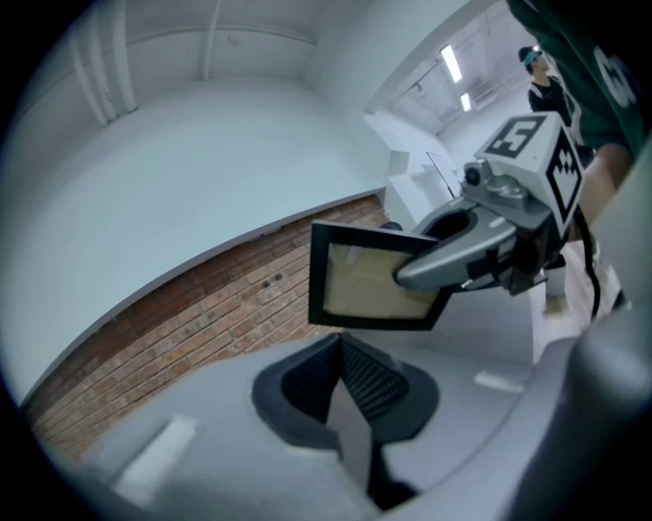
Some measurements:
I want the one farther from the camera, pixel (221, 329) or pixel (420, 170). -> Pixel (420, 170).
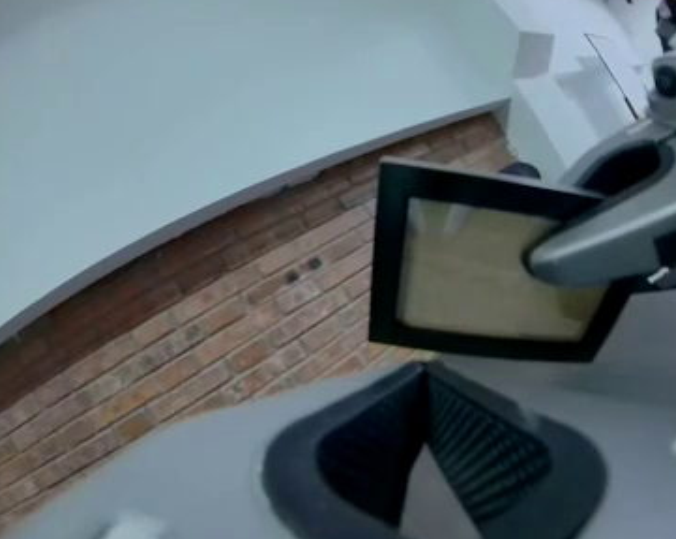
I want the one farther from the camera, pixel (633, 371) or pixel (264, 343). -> Pixel (264, 343).
